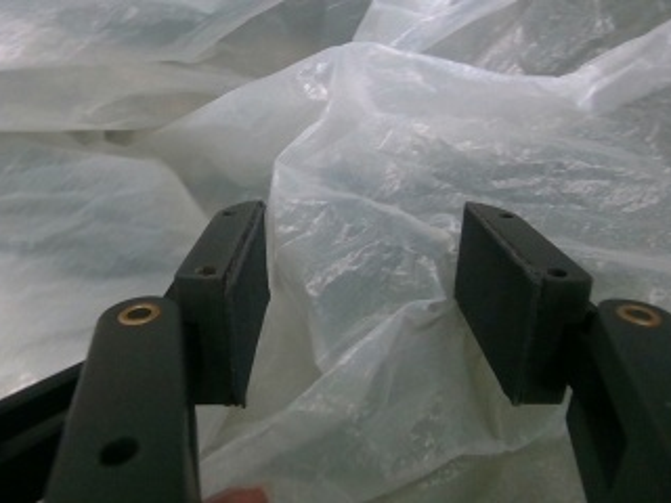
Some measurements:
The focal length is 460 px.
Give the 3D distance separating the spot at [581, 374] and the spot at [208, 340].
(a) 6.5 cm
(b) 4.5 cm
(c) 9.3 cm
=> a
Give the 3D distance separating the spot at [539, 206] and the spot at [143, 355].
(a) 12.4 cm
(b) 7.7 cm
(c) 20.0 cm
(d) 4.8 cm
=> a
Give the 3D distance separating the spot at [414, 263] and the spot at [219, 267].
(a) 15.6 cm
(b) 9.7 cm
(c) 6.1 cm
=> c
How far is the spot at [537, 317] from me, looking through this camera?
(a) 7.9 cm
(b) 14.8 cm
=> a
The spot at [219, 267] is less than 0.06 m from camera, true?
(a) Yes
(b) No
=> b
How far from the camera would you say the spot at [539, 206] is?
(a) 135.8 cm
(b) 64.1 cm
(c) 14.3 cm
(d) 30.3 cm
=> c
